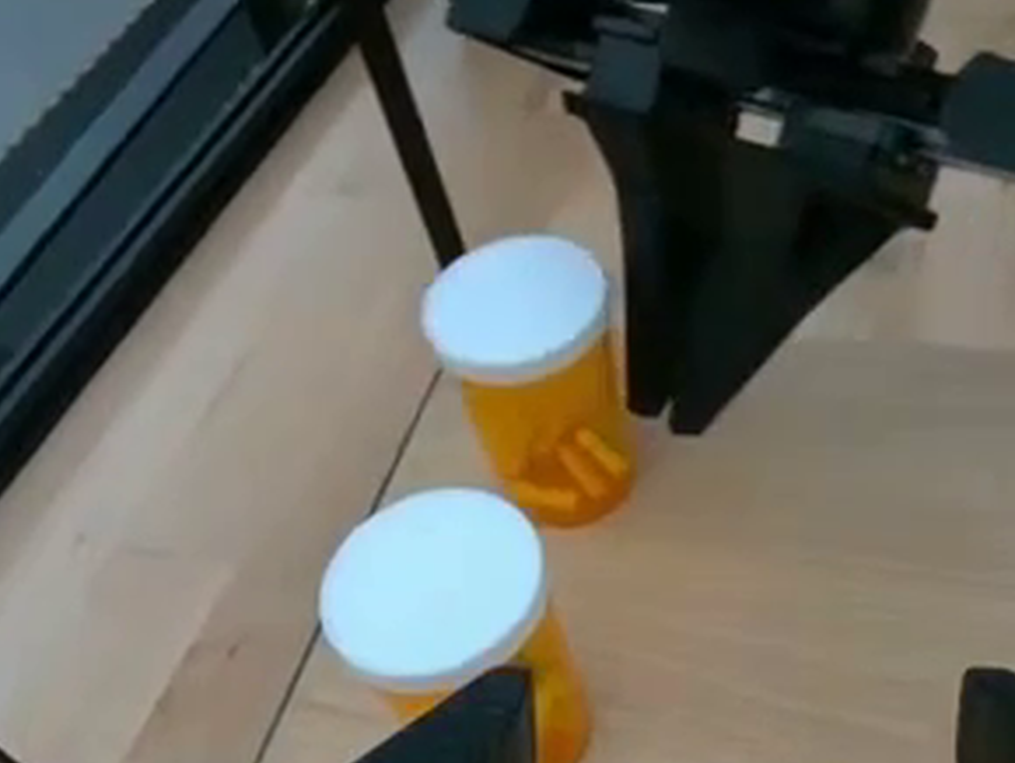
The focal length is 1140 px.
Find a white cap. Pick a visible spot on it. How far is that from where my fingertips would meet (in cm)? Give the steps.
Where the fingertips would meet: pixel (743, 730), depth ≈ 11.0 cm
White cap: pixel (432, 589), depth ≈ 22.0 cm
Forward = object depth - fingertip depth = 22.0 - 11.0 = 11.0 cm
Right of the fingertips ≈ -5.0 cm
Down from the fingertips ≈ -0.8 cm
Distance = sqrt(forward^2 + right^2 + down^2) = sqrt(11.0^2 + (-5.0)^2 + (-0.8)^2) = 12.1 cm
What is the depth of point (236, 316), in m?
0.465
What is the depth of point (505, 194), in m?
0.486
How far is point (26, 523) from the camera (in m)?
0.413
